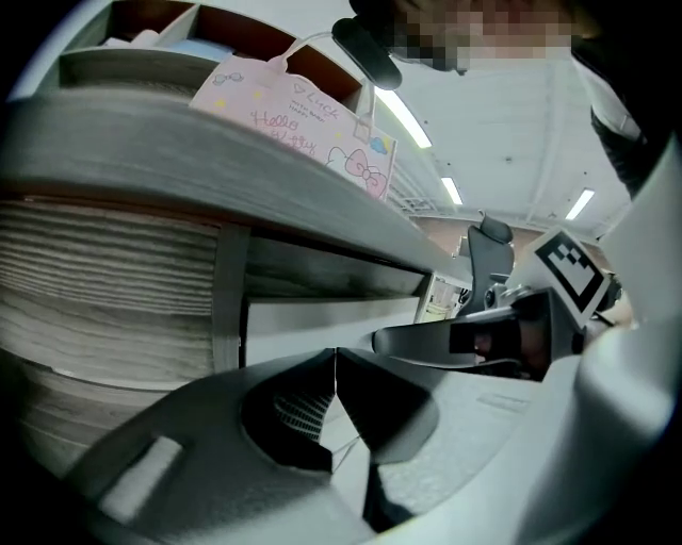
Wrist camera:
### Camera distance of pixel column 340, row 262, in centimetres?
about 10.0 cm

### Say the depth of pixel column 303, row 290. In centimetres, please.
about 10.3 cm

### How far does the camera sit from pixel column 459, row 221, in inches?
about 158.1 in

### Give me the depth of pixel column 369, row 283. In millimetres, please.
about 132 mm

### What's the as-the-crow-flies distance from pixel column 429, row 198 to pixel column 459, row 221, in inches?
about 46.3 in

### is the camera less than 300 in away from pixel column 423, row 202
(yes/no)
yes

